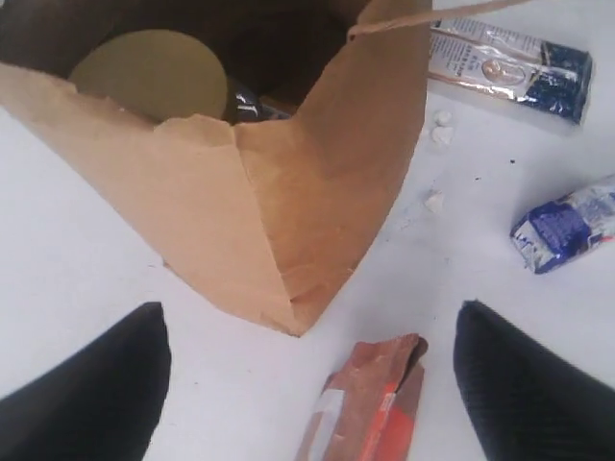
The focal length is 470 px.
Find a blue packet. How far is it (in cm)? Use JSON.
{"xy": [573, 225], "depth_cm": 39.3}
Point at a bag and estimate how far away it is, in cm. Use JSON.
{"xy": [263, 213], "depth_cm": 22.6}
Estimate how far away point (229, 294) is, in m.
0.371
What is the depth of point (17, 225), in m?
0.454
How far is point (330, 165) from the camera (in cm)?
22.4
